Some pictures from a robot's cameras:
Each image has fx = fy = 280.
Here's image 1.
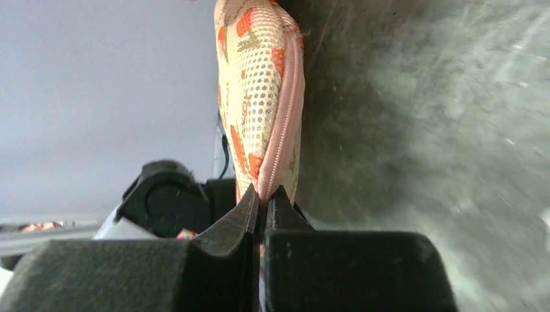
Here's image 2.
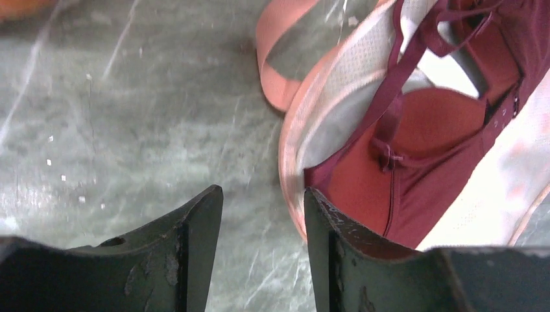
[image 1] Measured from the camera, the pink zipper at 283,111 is twelve centimetres away.
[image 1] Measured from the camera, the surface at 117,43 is forty-six centimetres away.
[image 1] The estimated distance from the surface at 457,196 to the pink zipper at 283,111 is nine centimetres.
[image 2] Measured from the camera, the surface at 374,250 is seven centimetres away.
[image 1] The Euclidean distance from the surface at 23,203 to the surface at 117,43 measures thirty-six centimetres.
